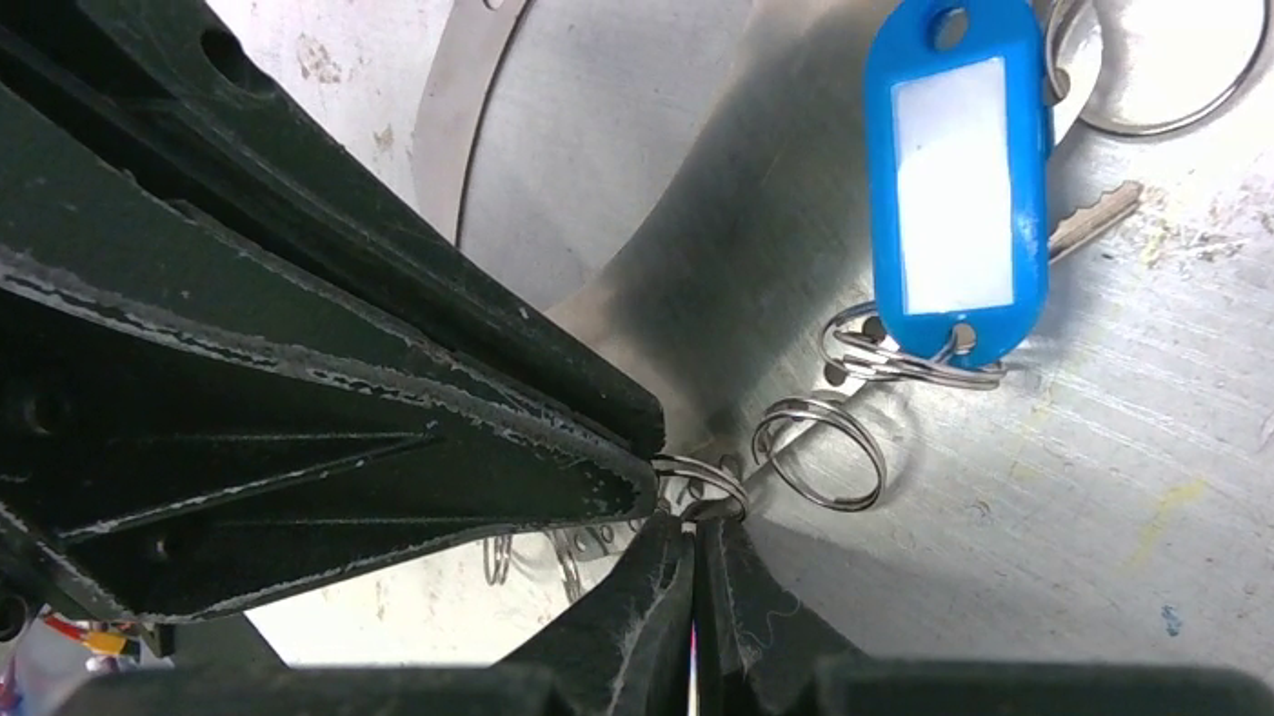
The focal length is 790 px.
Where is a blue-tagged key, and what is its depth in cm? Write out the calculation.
Position in the image: (958, 122)
Edge pixels: (871, 184), (1044, 184)
Size in pixels = 1044 - 871 = 173 px
Physical size ≈ 2.2 cm
Distance = focal length × physical size / size in pixels = 790 × 2.2 / 173 = 10.0 cm
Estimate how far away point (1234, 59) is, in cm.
8.9
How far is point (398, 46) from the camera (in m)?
0.18
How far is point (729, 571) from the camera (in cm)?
11.0
